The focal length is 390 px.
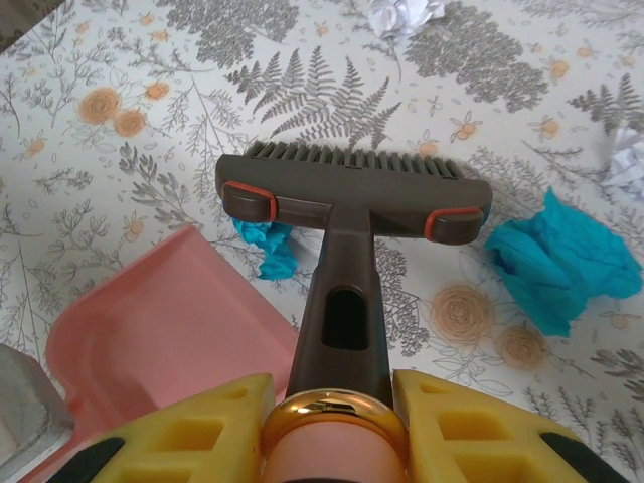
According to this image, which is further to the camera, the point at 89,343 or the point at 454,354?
the point at 89,343

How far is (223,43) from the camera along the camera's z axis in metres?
0.37

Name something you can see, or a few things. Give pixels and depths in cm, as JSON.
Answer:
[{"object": "larger teal wad", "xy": [564, 257], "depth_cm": 25.1}, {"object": "dark grey hand brush", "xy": [352, 186], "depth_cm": 19.2}]

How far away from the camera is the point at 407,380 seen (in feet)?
0.27

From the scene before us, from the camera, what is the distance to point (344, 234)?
0.492 feet

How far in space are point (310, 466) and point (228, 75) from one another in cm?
35.5

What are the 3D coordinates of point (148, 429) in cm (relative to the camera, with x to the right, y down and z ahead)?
(-3.1, 3.3, 6.7)

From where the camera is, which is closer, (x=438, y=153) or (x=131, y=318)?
(x=131, y=318)

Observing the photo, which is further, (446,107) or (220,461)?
(446,107)

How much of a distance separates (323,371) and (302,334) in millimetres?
18

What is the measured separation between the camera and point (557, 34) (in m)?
0.33

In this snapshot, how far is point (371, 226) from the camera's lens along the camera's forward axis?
0.535 feet

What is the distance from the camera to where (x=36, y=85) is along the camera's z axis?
1.242 feet

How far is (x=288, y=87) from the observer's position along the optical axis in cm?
34.2

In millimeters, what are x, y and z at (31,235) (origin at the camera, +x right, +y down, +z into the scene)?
(-242, -4, 321)

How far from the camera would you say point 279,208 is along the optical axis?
18.3cm

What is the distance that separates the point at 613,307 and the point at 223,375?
0.26 m

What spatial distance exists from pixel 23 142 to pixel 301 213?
1.075ft
